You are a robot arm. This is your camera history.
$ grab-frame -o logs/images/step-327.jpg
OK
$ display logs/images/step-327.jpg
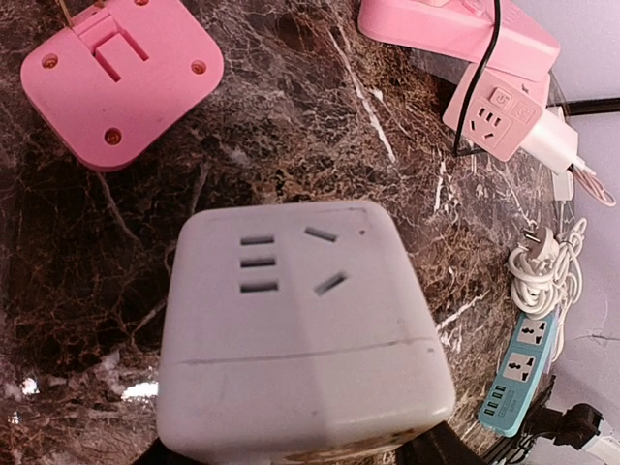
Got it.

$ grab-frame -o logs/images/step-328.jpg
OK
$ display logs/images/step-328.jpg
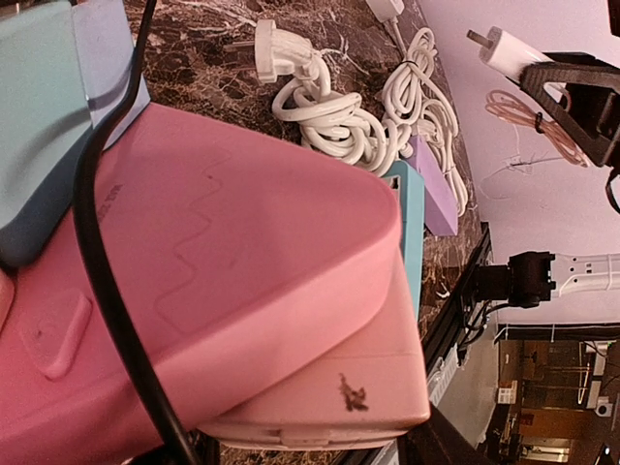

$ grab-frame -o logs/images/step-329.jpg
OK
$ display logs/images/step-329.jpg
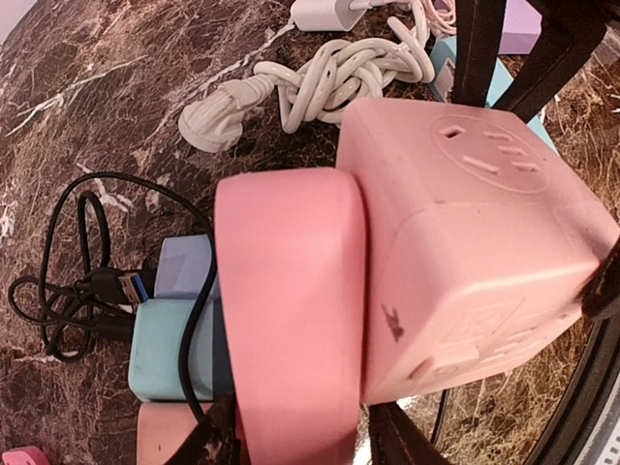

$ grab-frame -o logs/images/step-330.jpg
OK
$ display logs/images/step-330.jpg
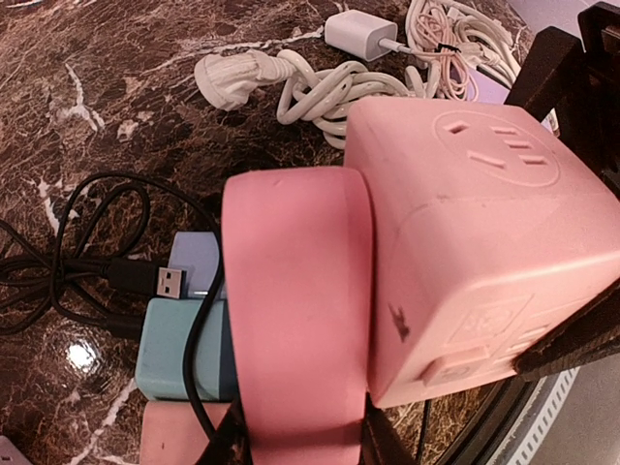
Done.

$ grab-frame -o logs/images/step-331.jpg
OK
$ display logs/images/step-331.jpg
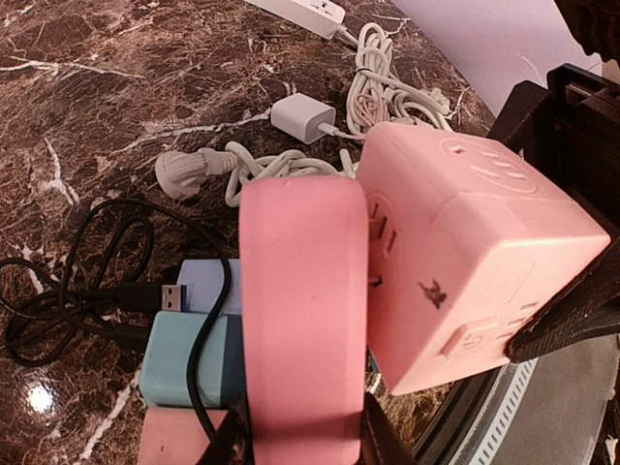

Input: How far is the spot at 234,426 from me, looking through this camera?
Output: 0.07m
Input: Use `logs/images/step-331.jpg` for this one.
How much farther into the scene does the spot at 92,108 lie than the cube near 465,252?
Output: 0.18m
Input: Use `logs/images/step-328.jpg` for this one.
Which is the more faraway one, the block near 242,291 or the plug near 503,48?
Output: The plug
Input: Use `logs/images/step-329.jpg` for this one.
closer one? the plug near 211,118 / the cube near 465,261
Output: The cube
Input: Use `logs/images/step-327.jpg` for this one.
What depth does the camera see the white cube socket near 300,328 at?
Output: 0.06m
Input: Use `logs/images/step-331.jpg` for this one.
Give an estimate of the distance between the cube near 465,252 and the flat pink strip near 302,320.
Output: 0.04m
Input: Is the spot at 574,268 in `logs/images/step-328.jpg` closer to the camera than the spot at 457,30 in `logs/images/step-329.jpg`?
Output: No
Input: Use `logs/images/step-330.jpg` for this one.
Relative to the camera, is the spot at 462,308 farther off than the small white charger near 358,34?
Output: No
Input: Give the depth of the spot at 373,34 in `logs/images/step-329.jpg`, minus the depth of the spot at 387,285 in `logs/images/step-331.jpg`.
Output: 0.14m
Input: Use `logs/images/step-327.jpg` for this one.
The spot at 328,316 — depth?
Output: 0.06m
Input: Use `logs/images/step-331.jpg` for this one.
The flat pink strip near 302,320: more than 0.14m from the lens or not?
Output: No
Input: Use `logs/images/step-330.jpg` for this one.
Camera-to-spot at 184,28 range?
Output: 0.21m
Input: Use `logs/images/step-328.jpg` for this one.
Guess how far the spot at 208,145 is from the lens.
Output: 0.08m
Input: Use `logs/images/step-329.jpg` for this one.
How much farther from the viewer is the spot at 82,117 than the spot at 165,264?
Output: 0.08m
